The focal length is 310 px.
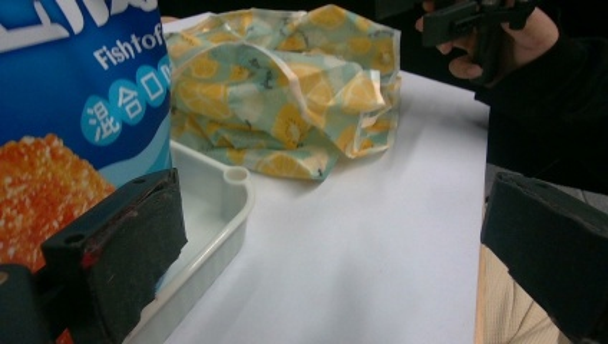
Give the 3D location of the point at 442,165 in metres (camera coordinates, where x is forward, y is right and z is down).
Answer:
(0.302, 0.134, -0.007)

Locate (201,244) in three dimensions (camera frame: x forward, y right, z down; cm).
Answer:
(19.4, -6.4, 4.5)

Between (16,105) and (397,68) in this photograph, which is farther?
(397,68)

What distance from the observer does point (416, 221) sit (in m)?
0.237

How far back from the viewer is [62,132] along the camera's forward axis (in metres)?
0.095

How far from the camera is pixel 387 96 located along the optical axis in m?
0.329

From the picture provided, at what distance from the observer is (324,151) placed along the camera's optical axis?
250 mm

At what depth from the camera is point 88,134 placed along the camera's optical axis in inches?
4.03

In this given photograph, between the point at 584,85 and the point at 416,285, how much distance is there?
25.8 centimetres

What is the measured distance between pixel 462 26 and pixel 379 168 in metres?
0.128

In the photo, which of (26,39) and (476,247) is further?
(476,247)

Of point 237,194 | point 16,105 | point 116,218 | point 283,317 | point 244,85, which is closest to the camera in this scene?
point 116,218

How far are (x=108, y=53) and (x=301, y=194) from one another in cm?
16.1

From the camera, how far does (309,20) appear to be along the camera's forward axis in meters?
0.377

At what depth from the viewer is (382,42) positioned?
350 mm

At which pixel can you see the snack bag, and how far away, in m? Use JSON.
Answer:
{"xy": [72, 108], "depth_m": 0.097}

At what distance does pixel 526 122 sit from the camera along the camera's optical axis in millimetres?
326

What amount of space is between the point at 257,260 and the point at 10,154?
0.133 m
